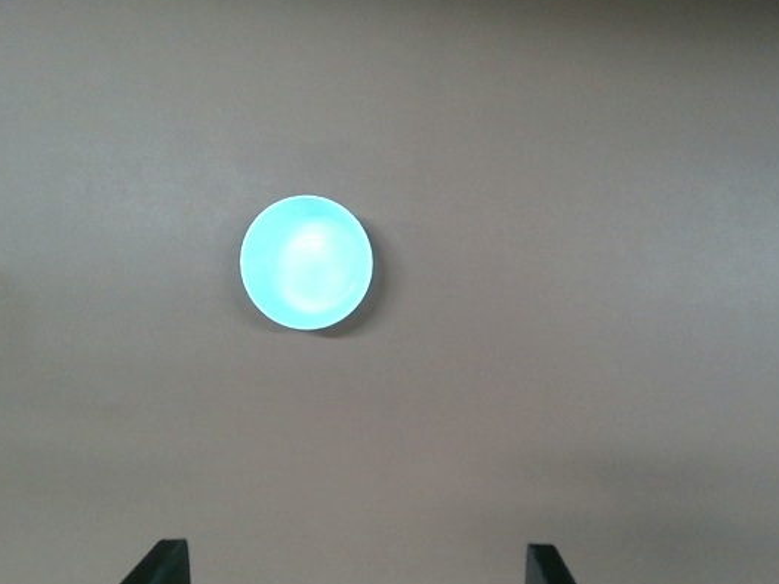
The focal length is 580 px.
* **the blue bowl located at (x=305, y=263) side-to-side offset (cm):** left: 7.8
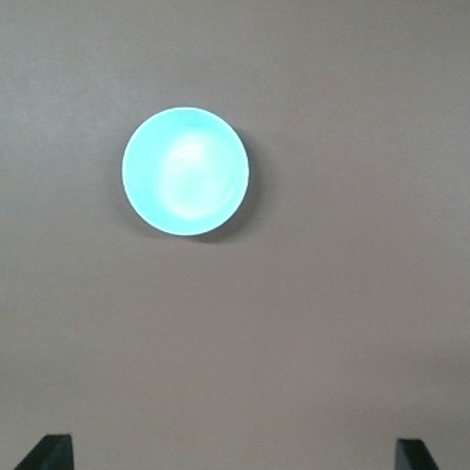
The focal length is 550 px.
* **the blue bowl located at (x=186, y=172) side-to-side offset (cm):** left: 7.6
